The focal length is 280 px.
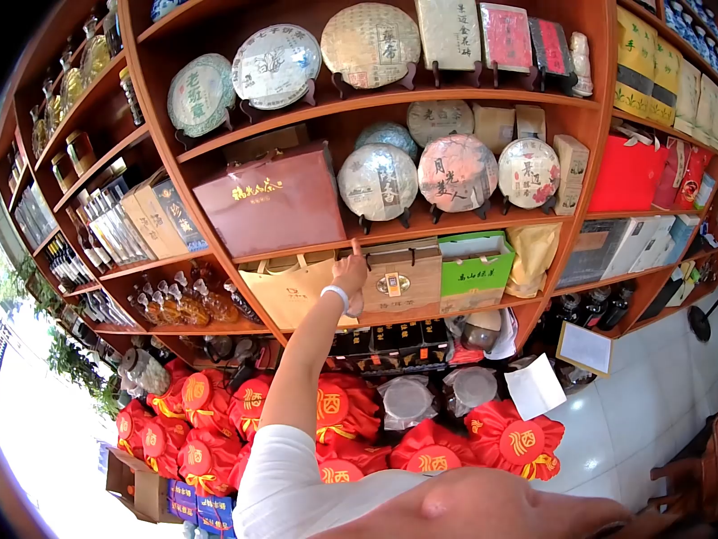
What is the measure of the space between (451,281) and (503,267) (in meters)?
0.16

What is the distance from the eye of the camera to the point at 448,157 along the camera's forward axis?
0.54 metres

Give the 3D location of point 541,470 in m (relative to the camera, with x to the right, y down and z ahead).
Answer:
(0.682, 0.789, 0.672)

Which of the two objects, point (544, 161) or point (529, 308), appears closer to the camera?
point (544, 161)

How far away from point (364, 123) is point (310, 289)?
1.684 feet

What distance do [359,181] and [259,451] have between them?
1.756ft

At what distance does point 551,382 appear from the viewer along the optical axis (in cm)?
83.3

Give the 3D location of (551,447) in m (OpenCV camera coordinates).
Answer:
(0.723, 0.695, 0.696)

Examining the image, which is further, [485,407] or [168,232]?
[485,407]

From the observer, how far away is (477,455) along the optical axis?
0.81m

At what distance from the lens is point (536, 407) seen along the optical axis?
835mm

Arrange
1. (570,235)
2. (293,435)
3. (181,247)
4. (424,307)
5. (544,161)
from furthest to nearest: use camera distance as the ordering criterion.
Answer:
(424,307), (181,247), (570,235), (544,161), (293,435)

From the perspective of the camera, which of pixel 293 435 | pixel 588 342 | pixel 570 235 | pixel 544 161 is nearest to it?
pixel 293 435

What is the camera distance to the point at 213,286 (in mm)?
1079

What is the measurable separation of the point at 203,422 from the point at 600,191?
1772 mm

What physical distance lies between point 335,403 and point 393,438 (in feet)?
0.99

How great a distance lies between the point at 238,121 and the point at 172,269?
0.83 m

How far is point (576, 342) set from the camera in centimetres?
95.1

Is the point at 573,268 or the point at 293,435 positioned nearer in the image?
the point at 293,435

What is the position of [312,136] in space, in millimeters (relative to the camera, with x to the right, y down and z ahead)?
(-120, -327, 621)

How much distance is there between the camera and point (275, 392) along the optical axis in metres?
0.32

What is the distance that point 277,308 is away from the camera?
32.46 inches

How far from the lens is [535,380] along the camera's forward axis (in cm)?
91.6
